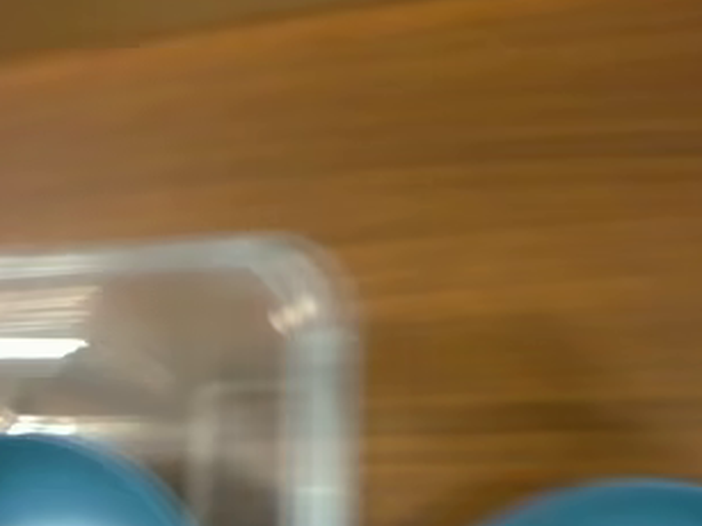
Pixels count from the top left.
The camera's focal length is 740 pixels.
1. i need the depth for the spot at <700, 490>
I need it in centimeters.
26.6 centimeters
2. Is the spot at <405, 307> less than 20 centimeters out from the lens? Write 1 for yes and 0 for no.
0
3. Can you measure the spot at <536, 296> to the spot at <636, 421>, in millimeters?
69 millimeters
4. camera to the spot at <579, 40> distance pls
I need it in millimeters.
380 millimeters
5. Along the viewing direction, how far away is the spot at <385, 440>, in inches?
12.8 inches
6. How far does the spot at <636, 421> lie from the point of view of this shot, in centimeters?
31.0 centimeters
